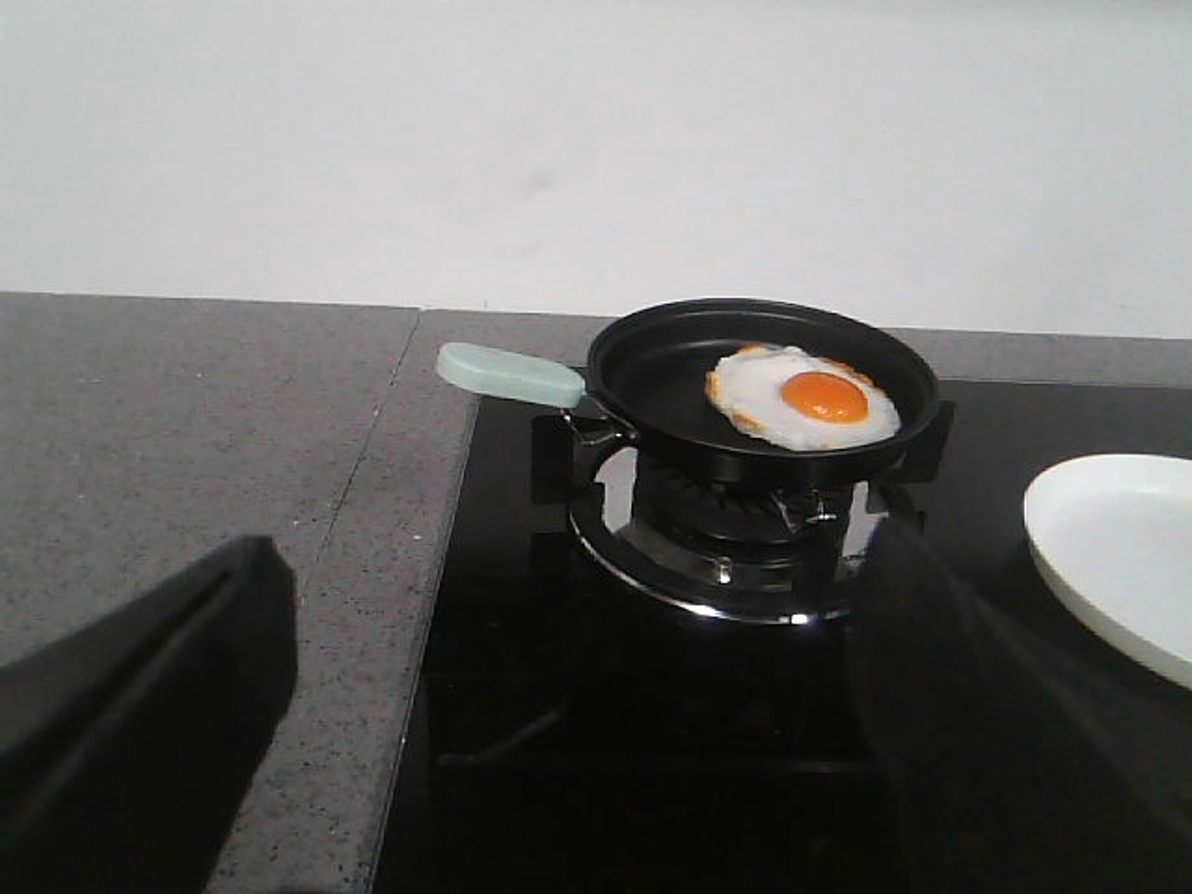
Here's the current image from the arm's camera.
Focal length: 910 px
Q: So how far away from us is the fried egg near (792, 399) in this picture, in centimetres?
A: Around 43.1 centimetres.
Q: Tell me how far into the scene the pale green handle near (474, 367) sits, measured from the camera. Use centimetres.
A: Around 36.2 centimetres.
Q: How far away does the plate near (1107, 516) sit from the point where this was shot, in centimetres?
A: Around 48.0 centimetres.
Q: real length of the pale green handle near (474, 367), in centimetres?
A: Around 6.2 centimetres.
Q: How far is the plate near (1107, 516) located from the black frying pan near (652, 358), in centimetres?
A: Around 25.0 centimetres.
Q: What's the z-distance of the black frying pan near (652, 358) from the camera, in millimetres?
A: Around 492 millimetres.
